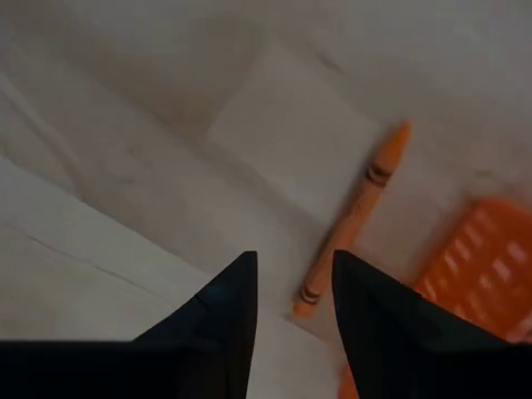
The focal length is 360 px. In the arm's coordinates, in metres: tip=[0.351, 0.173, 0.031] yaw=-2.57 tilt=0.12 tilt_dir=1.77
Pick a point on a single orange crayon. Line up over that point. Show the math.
Single orange crayon: at (353, 220)
Going straight down, the gripper lands at: (292, 205)
Error right in the picture ≈ 0.025 m
Error up in the picture ≈ -0.005 m
Picture right, in the arm's axes = (cos(yaw), sin(yaw)) = (cos(-2.57), sin(-2.57)) = (-0.841, -0.541)
Picture up, in the arm's axes = (-sin(yaw), cos(yaw)) = (0.541, -0.841)
Move = error right · picture right + error up · picture up = 0.025 · (-0.841, -0.541) + (-0.005) · (0.541, -0.841) = (-0.024, -0.009) m
Target = tip + move = (0.351, 0.173) + (-0.024, -0.009) = (0.327, 0.164) m
Length of the move = √((-0.024)² + (-0.009)²) = 0.026 m
Lined up before the move (within 0.02 m)? 0.026 ≥ 0.02, so no
